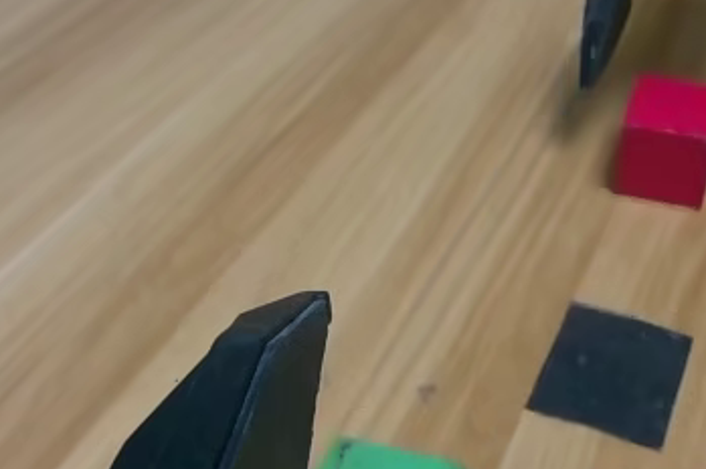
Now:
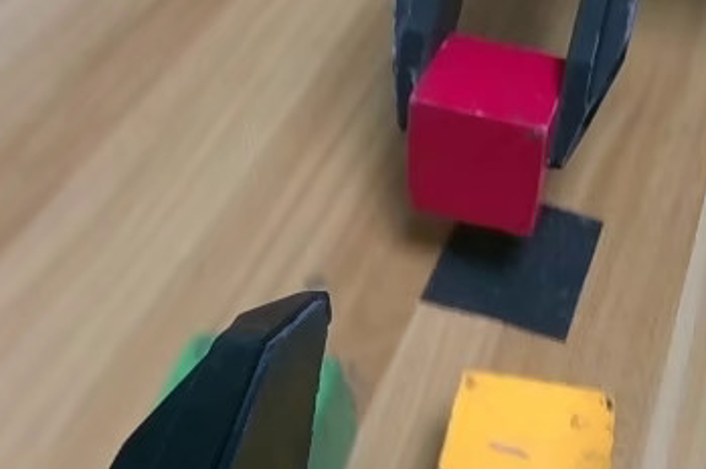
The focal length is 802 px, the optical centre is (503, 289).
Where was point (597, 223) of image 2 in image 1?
[687, 338]
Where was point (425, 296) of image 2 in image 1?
[529, 405]
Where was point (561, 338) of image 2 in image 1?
[657, 447]
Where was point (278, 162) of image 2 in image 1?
[392, 279]
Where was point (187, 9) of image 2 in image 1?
[309, 139]
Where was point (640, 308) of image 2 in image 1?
out of view
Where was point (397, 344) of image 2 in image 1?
[505, 450]
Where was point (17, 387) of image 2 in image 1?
out of view
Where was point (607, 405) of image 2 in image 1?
out of view
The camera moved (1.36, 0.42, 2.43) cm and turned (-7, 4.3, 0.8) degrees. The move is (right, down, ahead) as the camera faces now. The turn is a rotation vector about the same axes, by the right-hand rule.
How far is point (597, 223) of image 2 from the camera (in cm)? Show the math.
In image 1: (687, 338)
Lens distortion: small
Corrected for the turn = (687, 338) rotated by (7, -4.3, -0.8) degrees = (625, 238)
Disparity in x = 625 - 597 = 28 px
Pixels from centre = 625 - 503 = 122 px
Depth = (focal length * move right - pixels from centre * move ahead) / disparity = (802 * 1.36 - 122 * 2.43) / 28 = (1090.72 - 296.46) / 28 = 794.26 / 28 = 28.4 cm
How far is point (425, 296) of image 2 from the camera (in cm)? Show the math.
In image 1: (529, 405)
Lens distortion: small
Corrected for the turn = (529, 405) rotated by (7, -4.3, -0.8) degrees = (470, 306)
Disparity in x = 470 - 425 = 45 px
Pixels from centre = 470 - 503 = -33 px
Depth = (focal length * move right - pixels from centre * move ahead) / disparity = (802 * 1.36 - (-33) * 2.43) / 45 = (1090.72 - (-80.19)) / 45 = 1170.91 / 45 = 26.0 cm
